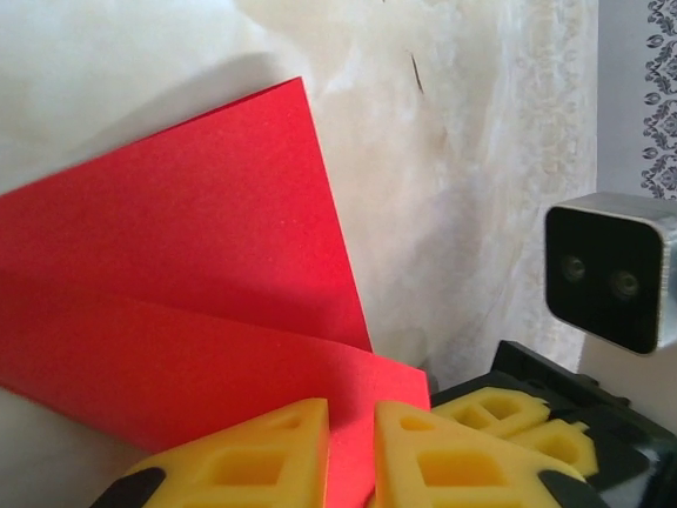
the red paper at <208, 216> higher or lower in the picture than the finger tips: higher
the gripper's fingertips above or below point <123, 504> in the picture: above
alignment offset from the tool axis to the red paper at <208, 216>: 0.03 metres to the left; 0.04 metres up
